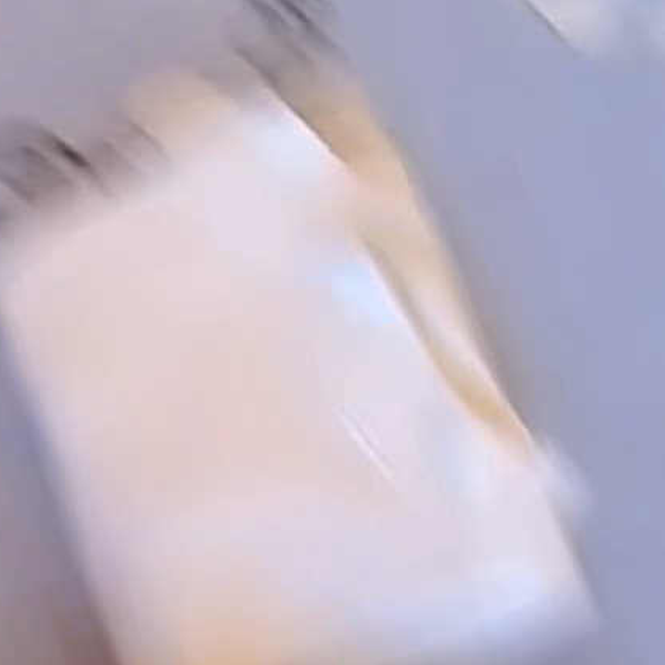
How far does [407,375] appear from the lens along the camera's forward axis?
1.886 ft

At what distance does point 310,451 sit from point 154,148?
0.208m

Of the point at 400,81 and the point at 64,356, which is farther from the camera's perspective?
the point at 400,81

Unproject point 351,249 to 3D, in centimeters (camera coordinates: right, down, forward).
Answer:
(1.0, -4.1, 59.4)

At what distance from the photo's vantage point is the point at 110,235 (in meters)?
0.635

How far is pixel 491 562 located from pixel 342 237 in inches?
6.93

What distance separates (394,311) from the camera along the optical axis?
584 mm

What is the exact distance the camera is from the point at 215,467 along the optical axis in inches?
22.45

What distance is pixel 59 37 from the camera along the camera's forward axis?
0.725 meters

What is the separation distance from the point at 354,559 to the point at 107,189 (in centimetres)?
25.2

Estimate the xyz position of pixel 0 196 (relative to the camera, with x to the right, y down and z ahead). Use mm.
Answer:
(-187, -77, 681)

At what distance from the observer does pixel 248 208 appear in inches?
24.28

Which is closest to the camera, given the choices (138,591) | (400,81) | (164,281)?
(138,591)

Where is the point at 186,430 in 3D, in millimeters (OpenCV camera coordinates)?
(-70, 47, 578)

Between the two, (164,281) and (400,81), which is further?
(400,81)

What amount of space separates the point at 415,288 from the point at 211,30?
0.816 ft

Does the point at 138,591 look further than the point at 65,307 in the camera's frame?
No

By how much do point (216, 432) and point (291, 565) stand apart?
0.074 metres

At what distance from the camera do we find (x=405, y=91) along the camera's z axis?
2.465 feet

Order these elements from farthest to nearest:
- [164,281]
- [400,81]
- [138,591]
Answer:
[400,81] → [164,281] → [138,591]

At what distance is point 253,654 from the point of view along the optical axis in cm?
54.1

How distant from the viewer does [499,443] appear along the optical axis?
562 mm

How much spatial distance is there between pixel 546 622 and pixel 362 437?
0.395 ft
